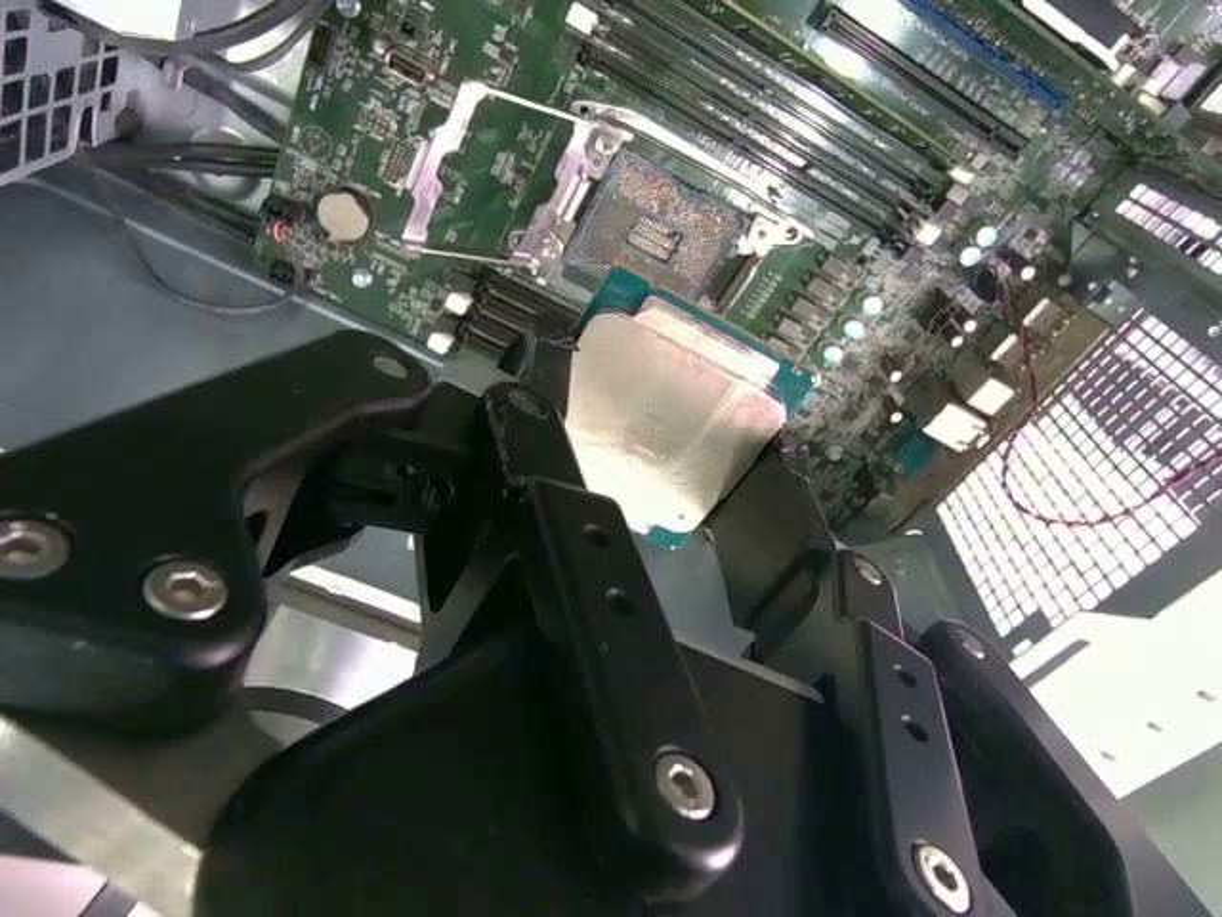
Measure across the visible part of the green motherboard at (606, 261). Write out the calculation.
Physical span ≈ 33.0 cm
Edge pixels: (266, 261), (1068, 261)
Span in pixels = 1068 - 266 = 802 px
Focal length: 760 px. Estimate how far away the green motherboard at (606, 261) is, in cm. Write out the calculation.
Distance from the camera = focal length × physical span / span in pixels = 760 × 33.0 / 802 = 31.3 cm
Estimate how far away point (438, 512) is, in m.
0.106
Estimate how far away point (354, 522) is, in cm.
10.1
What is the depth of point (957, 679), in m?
0.106
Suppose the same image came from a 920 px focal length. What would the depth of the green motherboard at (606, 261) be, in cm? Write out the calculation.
Distance from the camera = focal length × physical span / span in pixels = 920 × 33.0 / 802 = 37.9 cm
